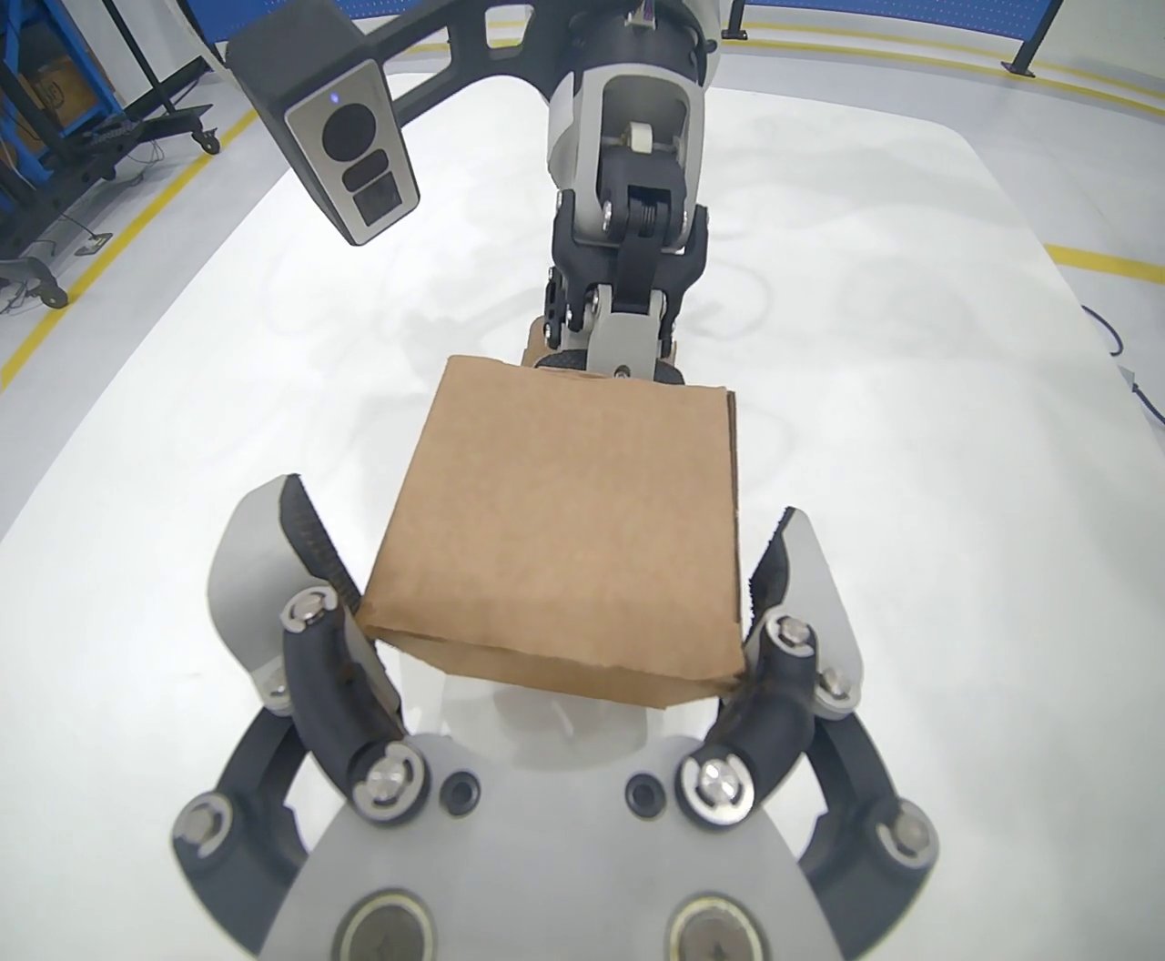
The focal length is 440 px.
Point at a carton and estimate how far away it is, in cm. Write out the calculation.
Location: (564, 538)
Endpoints: (393, 510), (737, 554)
Size in pixels = sqrt((737 - 393)**2 + (554 - 510)**2) = 347 px
Actual size ~ 8.0 cm
Distance from the camera = focal length * actual size / size in pixels = 440 * 8.0 / 347 = 10.1 cm
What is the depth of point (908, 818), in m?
0.06
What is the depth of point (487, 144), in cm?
35.1
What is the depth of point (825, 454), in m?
0.20
